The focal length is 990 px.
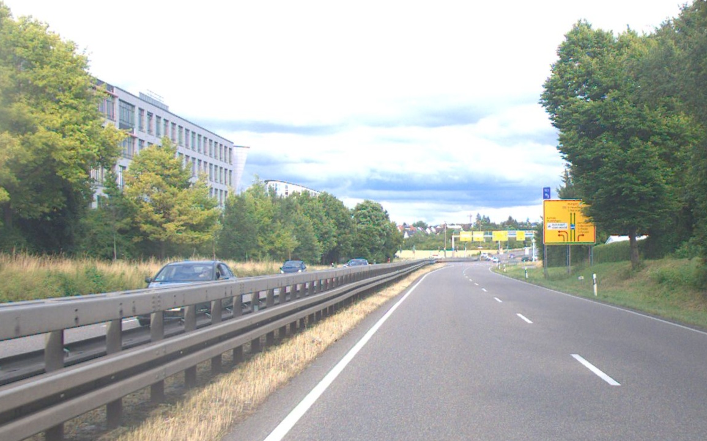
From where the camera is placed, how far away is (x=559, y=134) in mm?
52035

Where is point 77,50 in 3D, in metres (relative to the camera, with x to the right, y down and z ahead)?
(-13.93, -8.25, 52.39)

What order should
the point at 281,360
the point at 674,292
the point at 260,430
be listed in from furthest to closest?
1. the point at 674,292
2. the point at 281,360
3. the point at 260,430

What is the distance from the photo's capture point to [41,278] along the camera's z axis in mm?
41187

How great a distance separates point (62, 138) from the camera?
4988 cm

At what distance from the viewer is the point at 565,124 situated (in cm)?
5250

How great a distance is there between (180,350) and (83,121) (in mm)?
44696

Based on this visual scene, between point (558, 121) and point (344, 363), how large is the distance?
44745mm

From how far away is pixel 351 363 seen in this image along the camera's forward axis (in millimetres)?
14458

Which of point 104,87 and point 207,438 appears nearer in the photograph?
point 207,438

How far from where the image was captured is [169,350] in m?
8.93

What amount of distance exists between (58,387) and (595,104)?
4659 cm

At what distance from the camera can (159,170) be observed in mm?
80582

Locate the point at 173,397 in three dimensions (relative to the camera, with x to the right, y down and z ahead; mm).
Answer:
(-1916, 1812, 10753)

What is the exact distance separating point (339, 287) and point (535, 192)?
51098mm

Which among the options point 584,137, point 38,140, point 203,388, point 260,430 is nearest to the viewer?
point 260,430

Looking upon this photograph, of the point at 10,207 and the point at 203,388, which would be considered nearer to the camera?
the point at 203,388

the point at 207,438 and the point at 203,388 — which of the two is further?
the point at 203,388

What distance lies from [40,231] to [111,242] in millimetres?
14588

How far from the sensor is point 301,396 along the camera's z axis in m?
10.9

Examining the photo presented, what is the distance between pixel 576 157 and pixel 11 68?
97.0 feet

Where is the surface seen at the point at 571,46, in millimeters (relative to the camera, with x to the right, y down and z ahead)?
(11930, -9129, 53458)

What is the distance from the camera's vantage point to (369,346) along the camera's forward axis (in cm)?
1709
